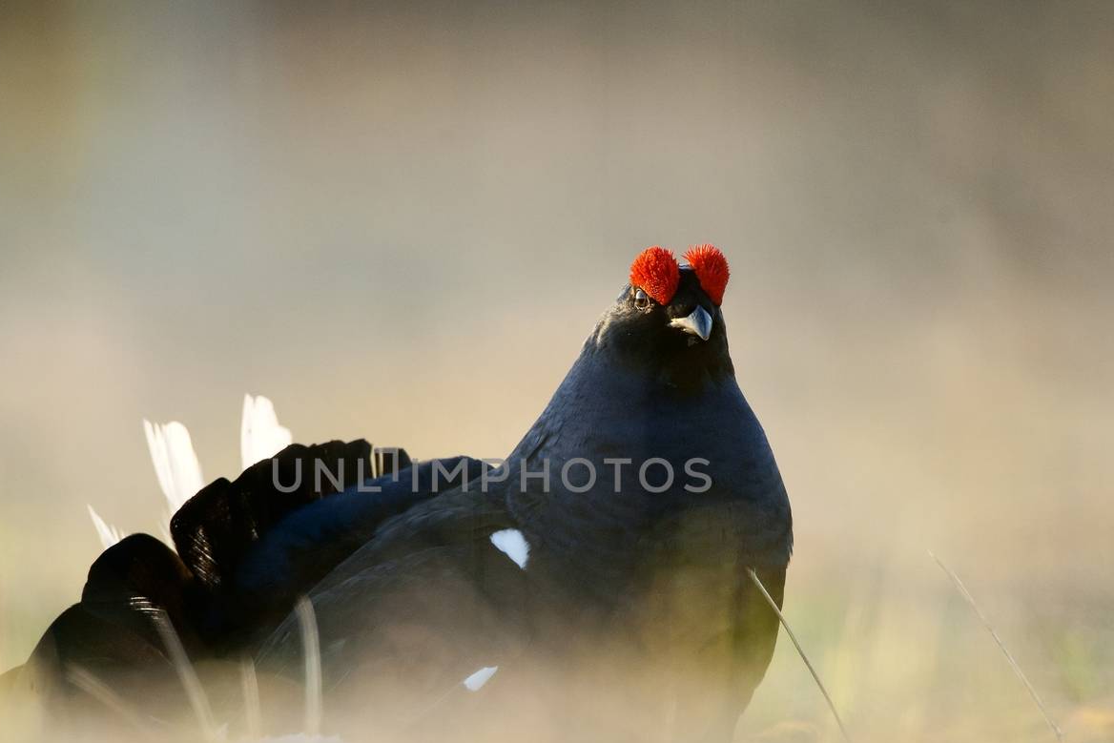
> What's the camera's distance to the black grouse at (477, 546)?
around 1.109m
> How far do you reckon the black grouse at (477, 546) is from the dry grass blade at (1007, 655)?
around 0.325m
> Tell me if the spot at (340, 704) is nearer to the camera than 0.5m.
no
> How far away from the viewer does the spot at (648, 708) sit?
around 1.050m
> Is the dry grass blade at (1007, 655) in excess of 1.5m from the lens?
no
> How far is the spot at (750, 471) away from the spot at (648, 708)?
around 0.139m
